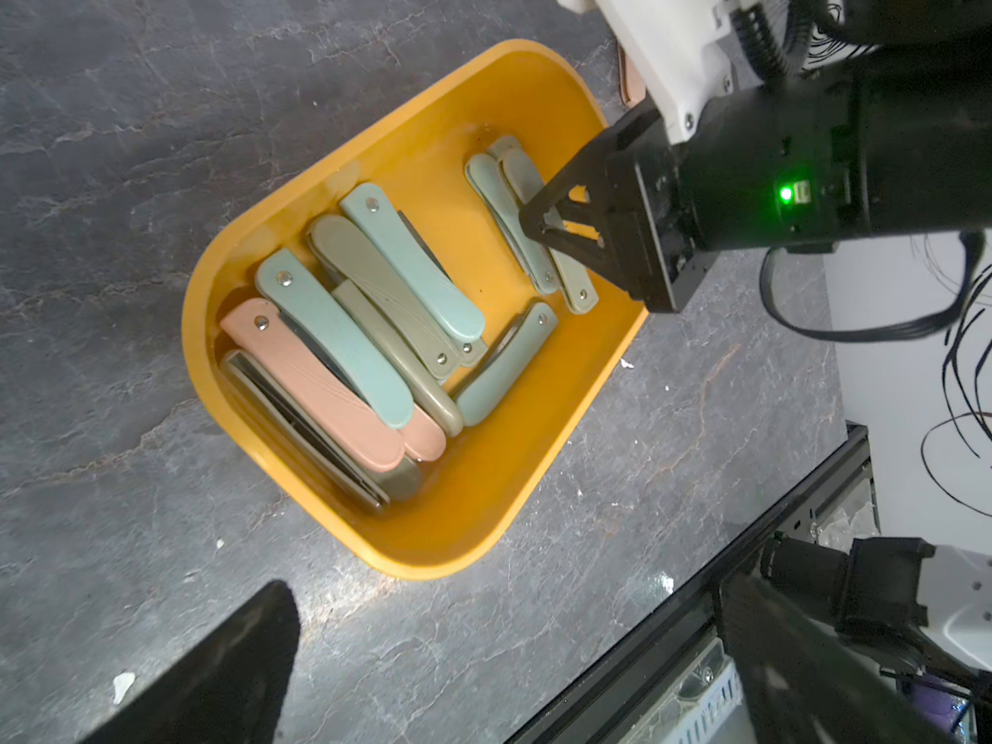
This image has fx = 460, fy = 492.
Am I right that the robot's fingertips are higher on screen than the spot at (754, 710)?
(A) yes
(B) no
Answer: (A)
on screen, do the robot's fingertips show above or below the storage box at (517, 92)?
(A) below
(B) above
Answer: (A)
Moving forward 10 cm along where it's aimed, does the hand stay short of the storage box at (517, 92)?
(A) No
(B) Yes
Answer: (B)
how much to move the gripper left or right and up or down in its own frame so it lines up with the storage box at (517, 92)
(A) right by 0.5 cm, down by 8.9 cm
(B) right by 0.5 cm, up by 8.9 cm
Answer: (B)
